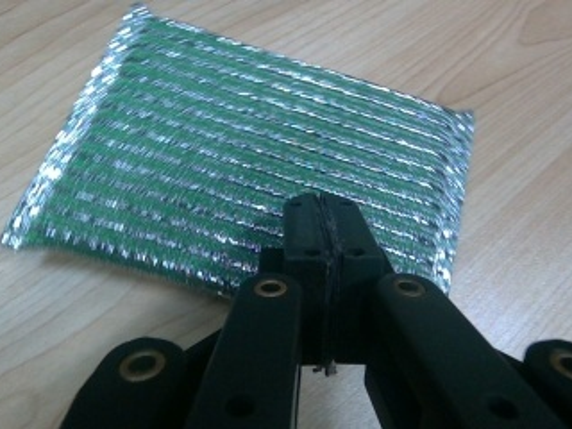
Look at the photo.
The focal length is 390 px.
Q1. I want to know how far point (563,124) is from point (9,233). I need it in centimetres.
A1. Somewhere around 20.9 cm.

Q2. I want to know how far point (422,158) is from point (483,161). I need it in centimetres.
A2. Somewhere around 2.5 cm.

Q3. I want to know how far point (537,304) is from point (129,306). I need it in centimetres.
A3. Somewhere around 13.2 cm.

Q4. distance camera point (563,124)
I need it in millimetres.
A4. The camera is 161 mm from point (563,124).

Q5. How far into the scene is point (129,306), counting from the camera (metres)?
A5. I'd estimate 0.116 m.

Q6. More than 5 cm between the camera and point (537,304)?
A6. Yes.

